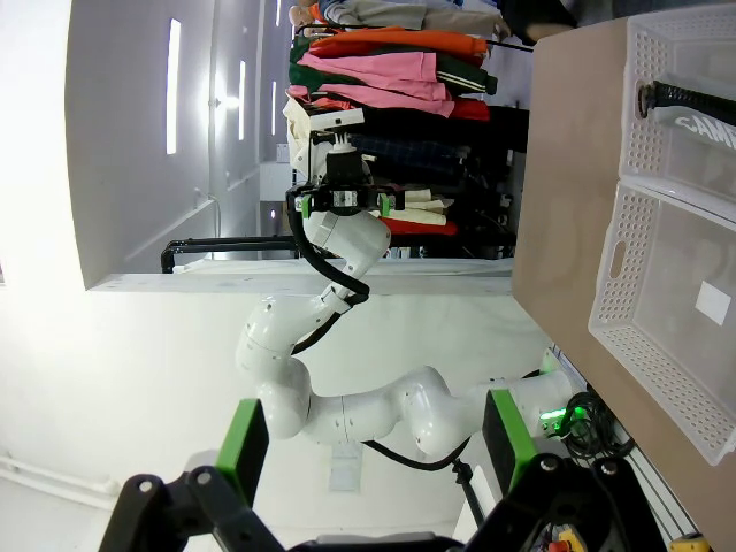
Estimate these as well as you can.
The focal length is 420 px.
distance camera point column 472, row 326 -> Roughly 1.96 metres.
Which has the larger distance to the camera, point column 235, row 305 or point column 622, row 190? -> Point column 235, row 305.
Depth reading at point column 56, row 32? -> Roughly 1.35 metres.
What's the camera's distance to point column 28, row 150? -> Roughly 1.53 metres.
